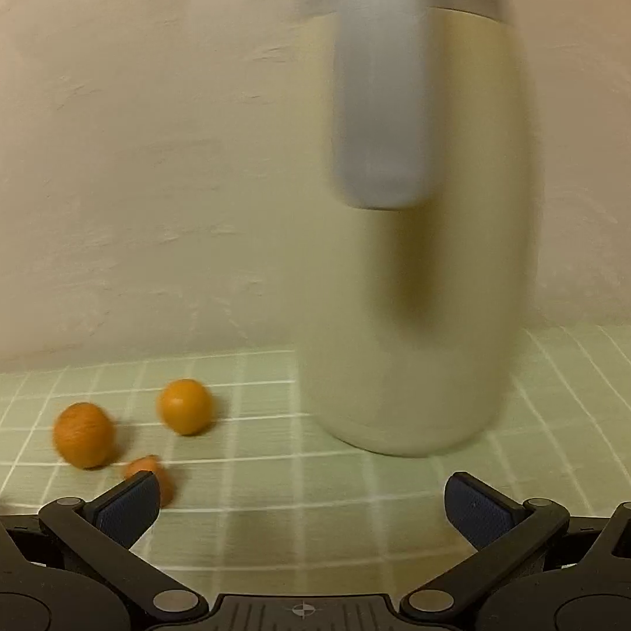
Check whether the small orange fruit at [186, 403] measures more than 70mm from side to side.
no
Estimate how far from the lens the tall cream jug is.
around 98mm
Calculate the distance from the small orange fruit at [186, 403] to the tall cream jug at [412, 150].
around 185mm
